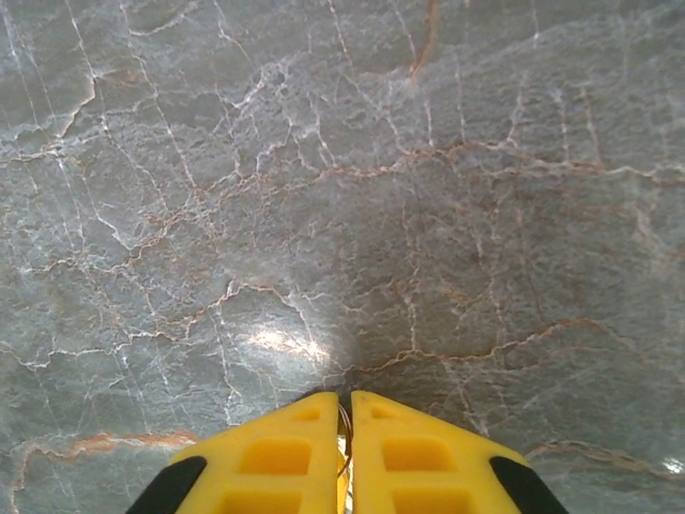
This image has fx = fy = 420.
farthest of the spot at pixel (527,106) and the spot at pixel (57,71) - the spot at pixel (57,71)
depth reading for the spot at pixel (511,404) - 85 mm
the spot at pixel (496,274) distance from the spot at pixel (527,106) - 31 mm
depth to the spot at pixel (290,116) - 85 mm
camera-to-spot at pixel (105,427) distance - 126 mm
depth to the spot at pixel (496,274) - 80 mm
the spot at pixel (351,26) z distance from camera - 78 mm
